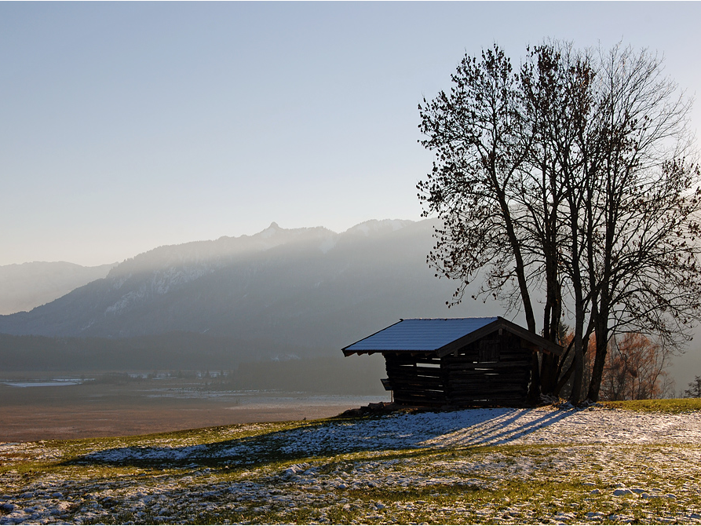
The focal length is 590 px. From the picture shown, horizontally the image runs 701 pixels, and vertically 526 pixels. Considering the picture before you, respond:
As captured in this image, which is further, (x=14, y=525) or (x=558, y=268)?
(x=558, y=268)

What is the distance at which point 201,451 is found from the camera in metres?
20.8

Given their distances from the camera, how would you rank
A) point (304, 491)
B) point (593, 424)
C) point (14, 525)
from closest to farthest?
point (14, 525), point (304, 491), point (593, 424)

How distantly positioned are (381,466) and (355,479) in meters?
1.65

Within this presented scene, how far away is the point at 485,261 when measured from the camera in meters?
31.4

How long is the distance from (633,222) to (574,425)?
13342 mm

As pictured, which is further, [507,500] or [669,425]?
[669,425]

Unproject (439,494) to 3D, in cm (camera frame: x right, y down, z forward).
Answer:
(187, 482, 1230)

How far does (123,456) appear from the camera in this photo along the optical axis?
20069 millimetres

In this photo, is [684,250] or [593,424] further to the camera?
[684,250]

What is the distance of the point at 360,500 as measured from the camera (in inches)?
464

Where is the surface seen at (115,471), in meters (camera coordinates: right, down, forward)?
(-6.59, 5.83, 16.51)

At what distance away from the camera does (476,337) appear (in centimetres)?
2954

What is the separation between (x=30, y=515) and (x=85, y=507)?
931 mm

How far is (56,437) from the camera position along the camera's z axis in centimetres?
7540

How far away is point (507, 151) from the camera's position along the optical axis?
104 ft

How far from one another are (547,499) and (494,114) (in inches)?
953

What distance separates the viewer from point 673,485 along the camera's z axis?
1275 centimetres

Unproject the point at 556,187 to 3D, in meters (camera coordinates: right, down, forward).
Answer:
(11.19, -4.10, 31.93)

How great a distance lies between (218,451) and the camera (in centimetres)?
2064

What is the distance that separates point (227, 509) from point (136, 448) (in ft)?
40.2

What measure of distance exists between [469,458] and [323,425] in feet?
34.3

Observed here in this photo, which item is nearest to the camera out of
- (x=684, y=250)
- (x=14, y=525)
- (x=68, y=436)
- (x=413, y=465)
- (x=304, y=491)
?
(x=14, y=525)
